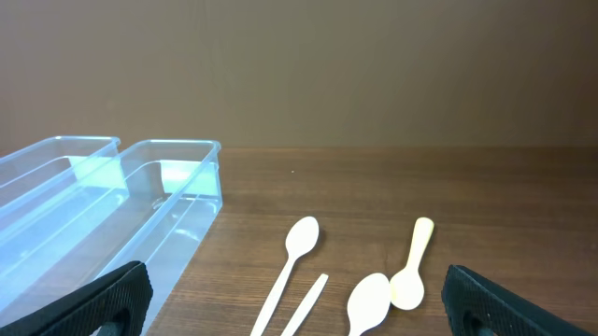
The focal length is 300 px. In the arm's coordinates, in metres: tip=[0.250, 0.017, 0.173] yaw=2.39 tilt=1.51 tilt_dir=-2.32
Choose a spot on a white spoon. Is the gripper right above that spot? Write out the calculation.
White spoon: pixel (405, 281)
Where the gripper would land: below the image
Offset right in the image ≈ 0.106 m
Offset up in the image ≈ 0.153 m
Image right, in the arm's axes = (cos(yaw), sin(yaw)) = (cos(2.39), sin(2.39)) = (-0.731, 0.683)
Image up, in the arm's axes = (-sin(yaw), cos(yaw)) = (-0.683, -0.731)
Move = offset right * image right + offset up * image up = 0.106 * (-0.731, 0.683) + 0.153 * (-0.683, -0.731) = (-0.182, -0.039) m
Target = tip + move = (0.250, 0.017) + (-0.182, -0.039) = (0.068, -0.022) m
Distance to move = sqrt((-0.182)^2 + (-0.039)^2) = 0.186 m
Lined up (within 0.02 m)? 0.186 >= 0.02, so no
